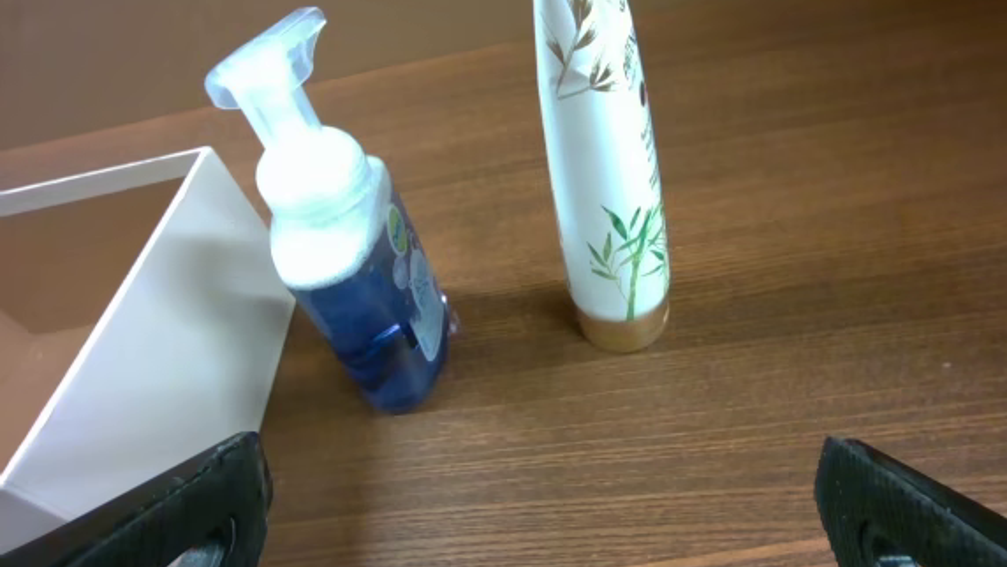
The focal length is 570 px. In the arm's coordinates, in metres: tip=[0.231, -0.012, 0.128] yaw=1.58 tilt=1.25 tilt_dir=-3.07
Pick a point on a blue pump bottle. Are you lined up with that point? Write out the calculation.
Blue pump bottle: pixel (349, 238)
Spot straight below the gripper: below the image
Offset right in the image ~ -0.089 m
Offset up in the image ~ 0.117 m
Image right, in the arm's axes = (cos(yaw), sin(yaw)) = (cos(1.58), sin(1.58)) = (-0.009, 1.000)
Image up, in the arm's axes = (-sin(yaw), cos(yaw)) = (-1.000, -0.009)
Move = offset right * image right + offset up * image up = -0.089 * (-0.009, 1.000) + 0.117 * (-1.000, -0.009) = (-0.116, -0.090) m
Target = tip + move = (0.231, -0.012) + (-0.116, -0.090) = (0.115, -0.102) m
Length of the move = sqrt((-0.116)**2 + (-0.090)**2) = 0.147 m
Lined up (within 0.02 m)? 0.147 >= 0.02, so no
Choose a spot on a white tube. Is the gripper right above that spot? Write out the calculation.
White tube: pixel (602, 150)
Spot straight below the gripper: below the image
Offset right in the image ~ 0.011 m
Offset up in the image ~ 0.128 m
Image right, in the arm's axes = (cos(yaw), sin(yaw)) = (cos(1.58), sin(1.58)) = (-0.009, 1.000)
Image up, in the arm's axes = (-sin(yaw), cos(yaw)) = (-1.000, -0.009)
Move = offset right * image right + offset up * image up = 0.011 * (-0.009, 1.000) + 0.128 * (-1.000, -0.009) = (-0.128, 0.010) m
Target = tip + move = (0.231, -0.012) + (-0.128, 0.010) = (0.103, -0.002) m
Length of the move = sqrt((-0.128)**2 + 0.010**2) = 0.128 m
Lined up (within 0.02 m)? 0.128 >= 0.02, so no
